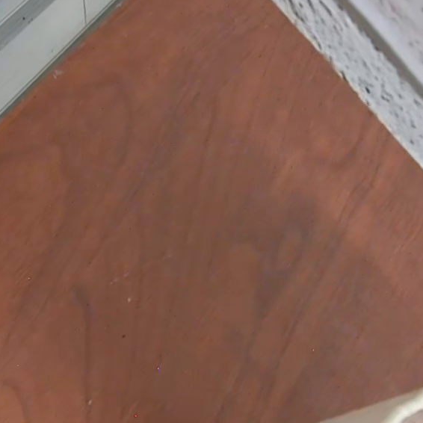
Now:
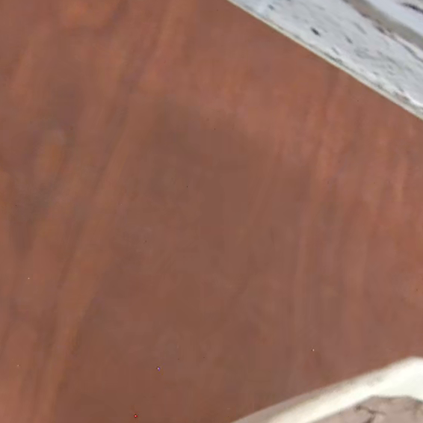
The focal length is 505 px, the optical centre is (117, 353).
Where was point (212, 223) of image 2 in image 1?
[388, 337]
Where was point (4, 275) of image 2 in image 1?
[242, 331]
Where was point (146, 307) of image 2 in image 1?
[335, 389]
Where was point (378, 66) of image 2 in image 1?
out of view
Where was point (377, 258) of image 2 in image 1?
out of view
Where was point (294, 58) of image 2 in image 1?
out of view
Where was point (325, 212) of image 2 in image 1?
out of view
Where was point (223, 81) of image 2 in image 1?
[408, 228]
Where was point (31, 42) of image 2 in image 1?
[283, 157]
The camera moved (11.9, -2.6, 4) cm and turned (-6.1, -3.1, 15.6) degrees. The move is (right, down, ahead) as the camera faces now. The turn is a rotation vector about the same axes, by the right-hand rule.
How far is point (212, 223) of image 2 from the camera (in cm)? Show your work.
Same point in image 1: (388, 337)
Lens distortion: small, but non-square pixels can throw off triangulation
Depth ≈ 24.8 cm
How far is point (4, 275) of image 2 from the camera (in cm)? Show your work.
Same point in image 1: (242, 331)
Lens distortion: small, but non-square pixels can throw off triangulation
Depth ≈ 21.6 cm
